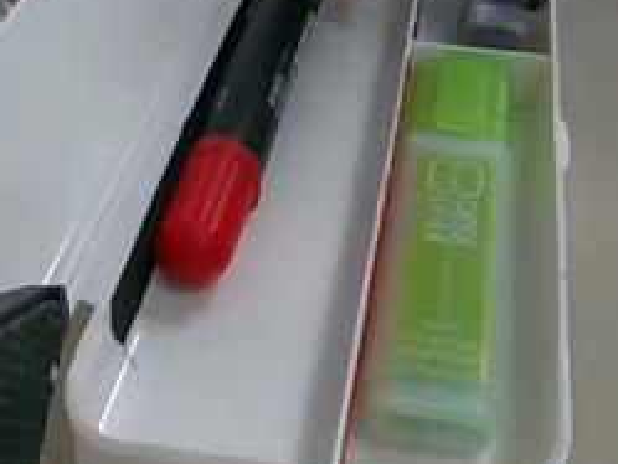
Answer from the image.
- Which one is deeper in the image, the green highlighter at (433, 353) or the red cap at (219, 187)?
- The red cap is the more distant one.
